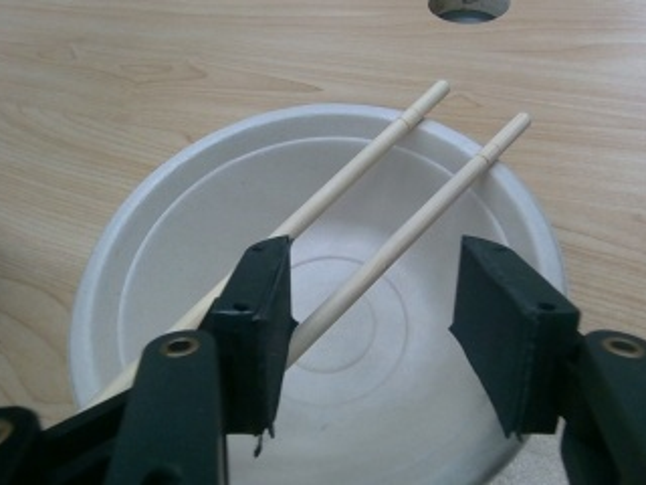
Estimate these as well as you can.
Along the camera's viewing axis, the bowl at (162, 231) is 151 mm out.
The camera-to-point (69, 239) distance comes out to 201 mm.
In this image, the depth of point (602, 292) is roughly 154 mm.
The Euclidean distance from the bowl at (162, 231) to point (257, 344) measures 93 mm.
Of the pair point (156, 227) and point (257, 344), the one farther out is point (156, 227).
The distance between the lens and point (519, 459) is 128 mm.
